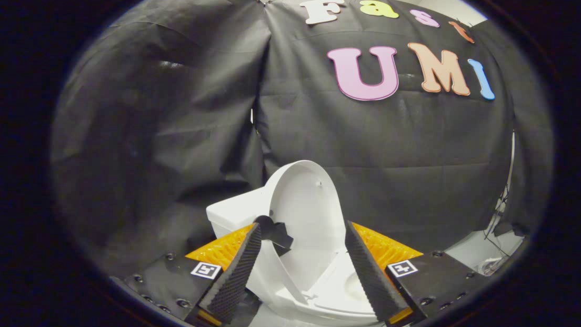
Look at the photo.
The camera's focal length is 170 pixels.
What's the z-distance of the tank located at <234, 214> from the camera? About 0.293 metres from the camera.
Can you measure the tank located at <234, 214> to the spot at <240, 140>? That's roughly 0.436 metres.
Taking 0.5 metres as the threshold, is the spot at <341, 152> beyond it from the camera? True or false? true
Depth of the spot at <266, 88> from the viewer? 0.751 metres.
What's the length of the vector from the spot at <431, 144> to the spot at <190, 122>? About 0.925 metres apart.
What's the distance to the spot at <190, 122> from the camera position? The depth is 0.481 metres.
